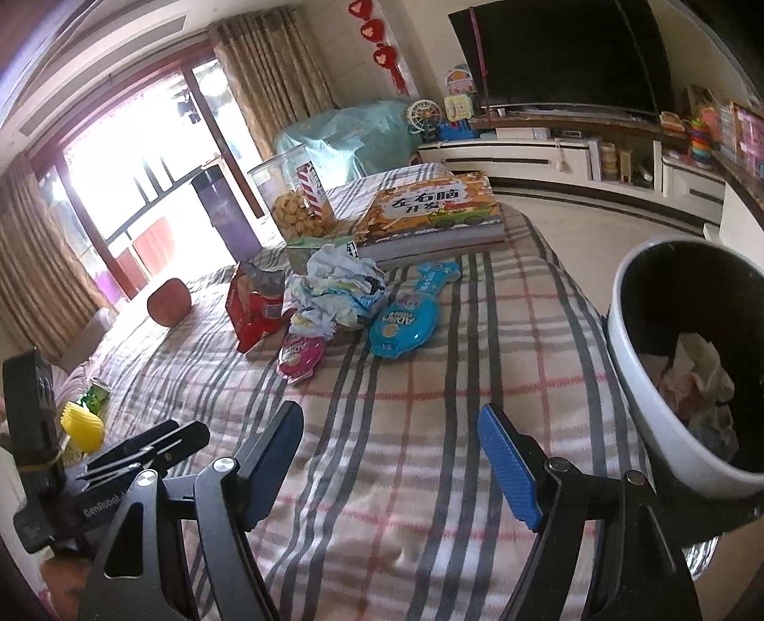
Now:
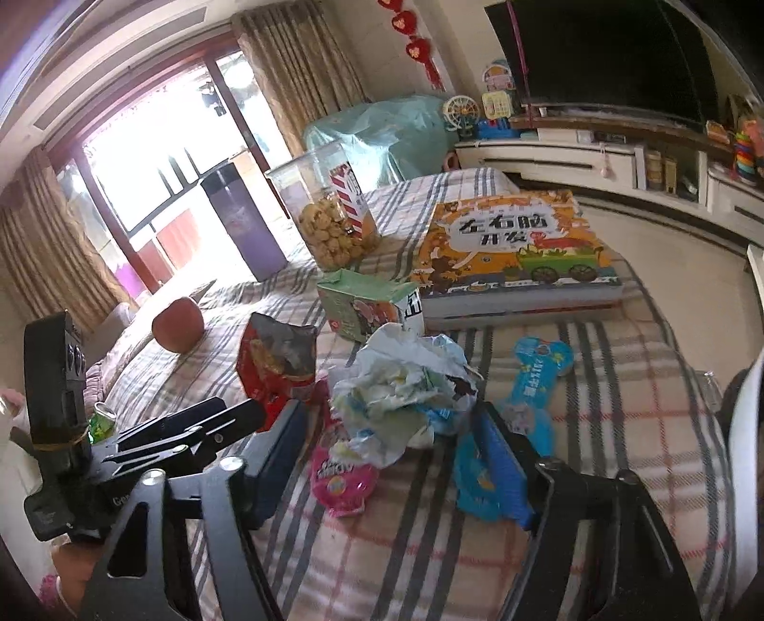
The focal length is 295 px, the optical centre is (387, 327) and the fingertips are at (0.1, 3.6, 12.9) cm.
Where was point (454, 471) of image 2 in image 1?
[369, 335]
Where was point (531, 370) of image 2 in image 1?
[426, 278]
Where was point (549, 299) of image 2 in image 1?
[448, 239]
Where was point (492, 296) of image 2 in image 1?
[406, 241]
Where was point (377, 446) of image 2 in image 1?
[318, 314]
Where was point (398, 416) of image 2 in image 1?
[332, 298]
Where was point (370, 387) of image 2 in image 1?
[314, 279]
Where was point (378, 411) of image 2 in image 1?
[318, 292]
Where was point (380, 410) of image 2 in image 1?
[320, 291]
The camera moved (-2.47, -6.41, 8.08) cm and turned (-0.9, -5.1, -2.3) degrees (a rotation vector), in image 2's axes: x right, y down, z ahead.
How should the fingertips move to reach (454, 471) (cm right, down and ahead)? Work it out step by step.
Match in image 1: (369, 335)
Lens distortion: too large to triangulate
Estimated depth: about 12.0 cm
Right of the camera: about 3.0 cm
Down from the camera: about 6.5 cm
Offset = (right, down, depth) - fingertips = (3.0, 6.5, 12.0) - (0.1, 3.6, 12.9) = (2.9, 2.9, -0.9) cm
Would the fingertips close on that exact spot? no
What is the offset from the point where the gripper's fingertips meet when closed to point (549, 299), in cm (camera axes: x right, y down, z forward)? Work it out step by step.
Match in image 1: (448, 239)
Lens distortion: too large to triangulate
Estimated depth: about 17.2 cm
Right of the camera: about 10.7 cm
Down from the camera: about -1.9 cm
Offset = (right, down, depth) - fingertips = (10.7, -1.9, 17.2) - (0.1, 3.6, 12.9) = (10.6, -5.5, 4.3) cm
Would the fingertips close on that exact spot? no
